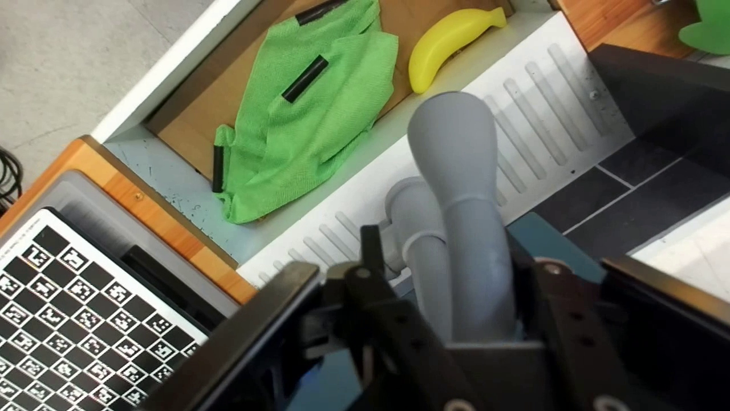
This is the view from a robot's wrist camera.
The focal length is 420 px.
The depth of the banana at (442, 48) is 37.0 cm.
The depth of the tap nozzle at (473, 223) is 14.8 cm.
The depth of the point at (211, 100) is 39.5 cm.
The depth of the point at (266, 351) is 10.1 cm.
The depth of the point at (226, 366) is 8.7 cm.
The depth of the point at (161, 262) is 35.1 cm.
